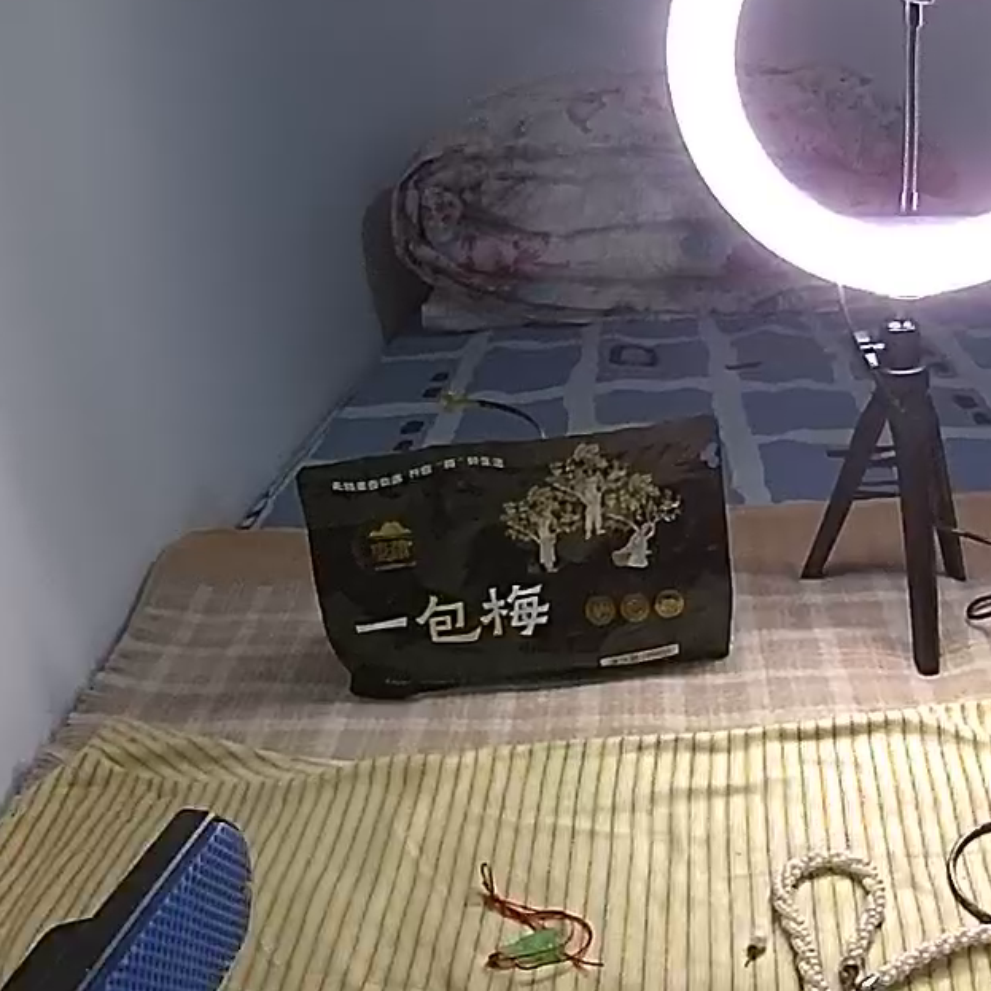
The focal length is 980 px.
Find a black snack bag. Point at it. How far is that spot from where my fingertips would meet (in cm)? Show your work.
Where the fingertips would meet: at (640, 801), depth ≈ 13.1 cm
Black snack bag: at (476, 559), depth ≈ 54.4 cm
Ahead = object depth − fingertip depth = 54.4 − 13.1 = 41.3 cm
Right of the fingertips ≈ -9.2 cm
Down from the fingertips ≈ -2.8 cm
Distance = √(ahead² + right² + down²) = √(41.3² + (-9.2)² + (-2.8)²) = 42.4 cm
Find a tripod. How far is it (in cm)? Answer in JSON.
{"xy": [899, 415], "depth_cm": 55.3}
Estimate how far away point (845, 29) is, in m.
1.538
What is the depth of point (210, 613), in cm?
65.0
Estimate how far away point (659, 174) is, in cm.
120.6
